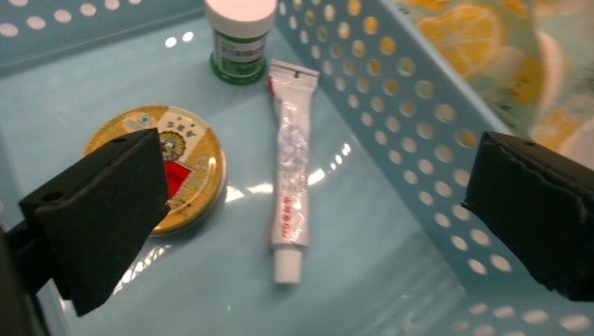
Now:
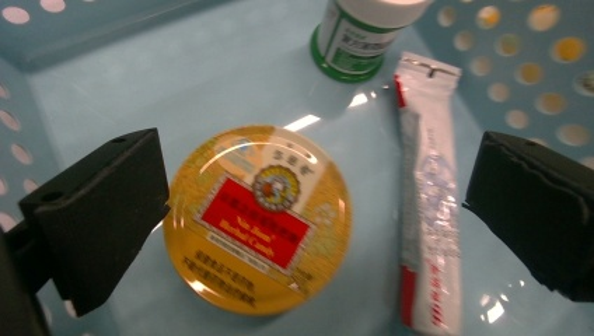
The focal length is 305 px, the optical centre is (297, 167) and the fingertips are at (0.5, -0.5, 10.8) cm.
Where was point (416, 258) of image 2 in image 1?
[275, 193]
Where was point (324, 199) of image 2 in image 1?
[202, 152]
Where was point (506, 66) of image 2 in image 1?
[339, 65]
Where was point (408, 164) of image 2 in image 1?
[275, 135]
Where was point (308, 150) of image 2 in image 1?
[193, 121]
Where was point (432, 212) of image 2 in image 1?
[287, 162]
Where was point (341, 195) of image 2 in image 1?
[215, 149]
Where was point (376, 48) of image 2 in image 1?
[247, 55]
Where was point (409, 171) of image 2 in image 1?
[276, 139]
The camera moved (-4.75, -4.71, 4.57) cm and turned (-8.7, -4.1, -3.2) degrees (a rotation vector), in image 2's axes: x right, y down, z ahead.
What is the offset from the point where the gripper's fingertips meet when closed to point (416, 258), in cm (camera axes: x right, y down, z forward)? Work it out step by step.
In image 1: (275, 193)
Lens distortion: small
With the camera's turn undone = (275, 193) rotated by (8.7, 4.1, 3.2) degrees = (297, 146)
Parallax in x = 297 - 416 = -119 px
Pixels from centre = 297 - 297 = 0 px
Depth = (focal length * move right - pixels from centre * move ahead) / parallax = (305 * (-4.75) - 0 * 4.57) / (-119) = (-1448.75 - 0) / (-119) = -1448.75 / (-119) = 12.2 cm
Right of the camera = (x - centre x) * depth / focal length = (416 - 297) * 12.2 / 305 = 4.8 cm
Down from the camera = (y - centre y) * depth / focal length = (258 - 167) * 12.2 / 305 = 3.6 cm
Offset = (right, down, depth) - fingertips = (4.8, 3.6, 12.2) - (0.5, -0.5, 10.8) = (4.3, 4.1, 1.4) cm
Between the fingers? no
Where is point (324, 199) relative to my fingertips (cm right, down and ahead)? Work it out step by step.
In image 1: (202, 152)
Lens distortion: small
With the camera's turn undone = (202, 152) rotated by (8.7, 4.1, 3.2) degrees = (226, 101)
Parallax in x = 226 - 324 = -98 px
Pixels from centre = 226 - 297 = -71 px
Depth = (focal length * move right - pixels from centre * move ahead) / parallax = (305 * (-4.75) - (-71) * 4.57) / (-98) = (-1448.75 - (-324.47)) / (-98) = -1124.28 / (-98) = 11.5 cm
Right of the camera = (x - centre x) * depth / focal length = (324 - 297) * 11.5 / 305 = 1.0 cm
Down from the camera = (y - centre y) * depth / focal length = (199 - 167) * 11.5 / 305 = 1.2 cm
Offset = (right, down, depth) - fingertips = (1.0, 1.2, 11.5) - (0.5, -0.5, 10.8) = (0.5, 1.7, 0.7) cm
Between the fingers? maybe
